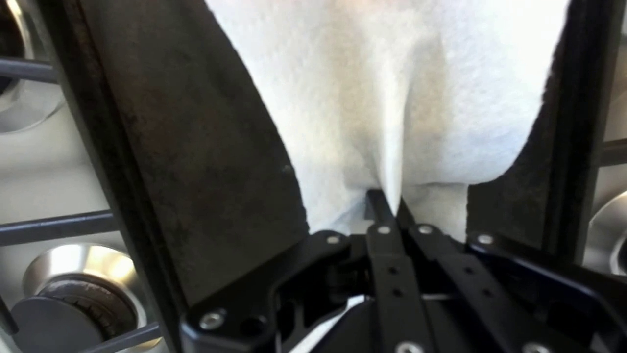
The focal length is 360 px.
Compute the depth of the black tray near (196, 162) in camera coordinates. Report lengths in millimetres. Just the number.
167
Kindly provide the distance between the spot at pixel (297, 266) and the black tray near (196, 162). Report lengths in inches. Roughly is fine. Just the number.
3
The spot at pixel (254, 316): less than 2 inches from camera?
No.
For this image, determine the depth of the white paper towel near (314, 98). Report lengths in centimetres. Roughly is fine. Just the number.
14
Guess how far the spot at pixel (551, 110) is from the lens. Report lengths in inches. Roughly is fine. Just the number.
6
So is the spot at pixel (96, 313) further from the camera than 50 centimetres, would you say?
No.
